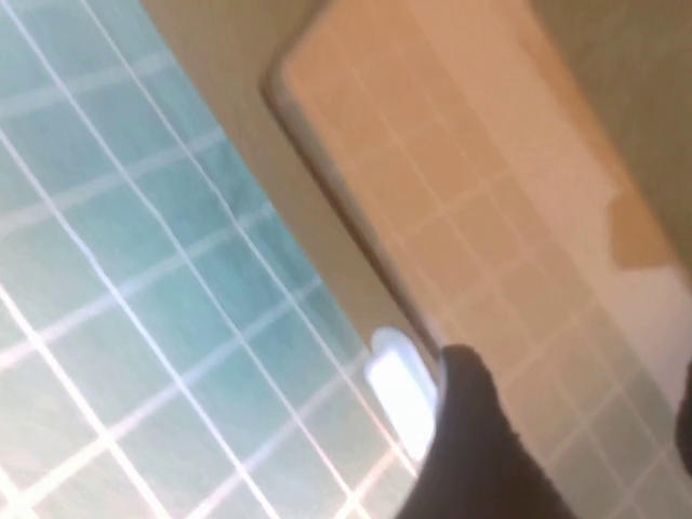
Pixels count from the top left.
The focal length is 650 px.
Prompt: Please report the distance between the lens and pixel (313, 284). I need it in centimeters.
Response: 37.7

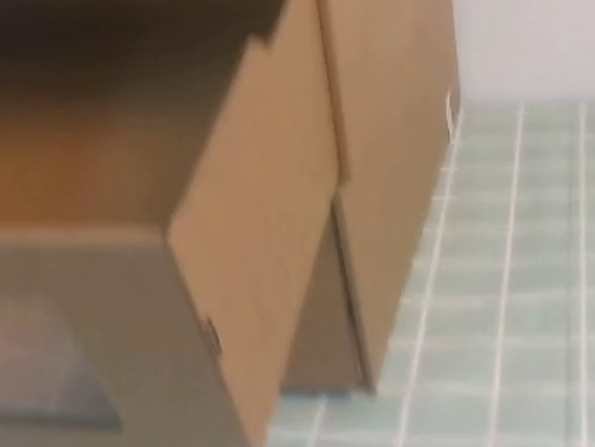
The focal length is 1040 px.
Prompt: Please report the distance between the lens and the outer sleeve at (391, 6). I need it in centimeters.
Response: 58.2

